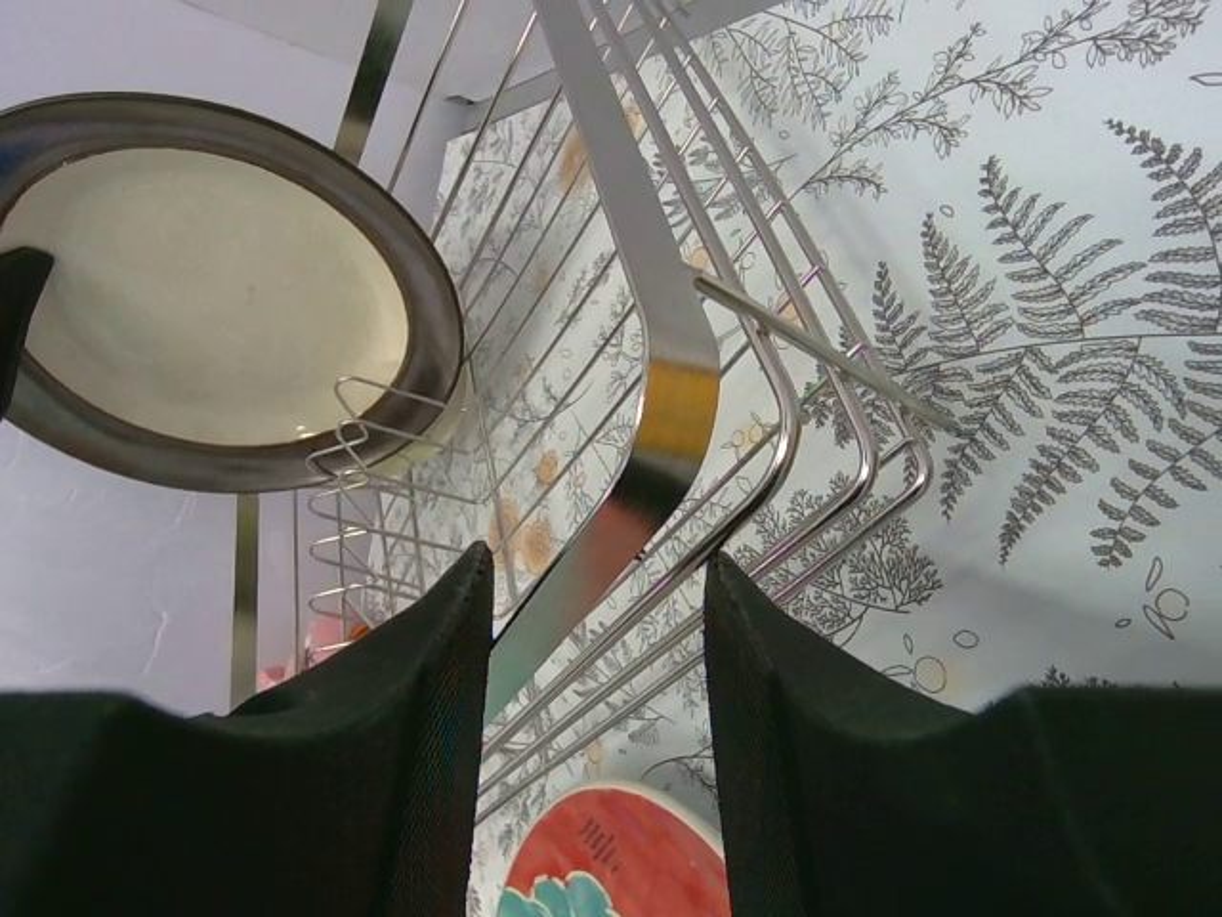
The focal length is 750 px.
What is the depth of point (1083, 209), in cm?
17.0
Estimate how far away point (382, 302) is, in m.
0.37
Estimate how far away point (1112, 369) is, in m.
0.16
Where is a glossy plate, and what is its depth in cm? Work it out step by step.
Location: (235, 272)
Edge pixels: (44, 293), (455, 293)
Size in pixels = 455 - 44 = 411 px
Physical size ≈ 17.8 cm
Depth = focal length · physical size / size in pixels = 750 · 17.8 / 411 = 32.5 cm
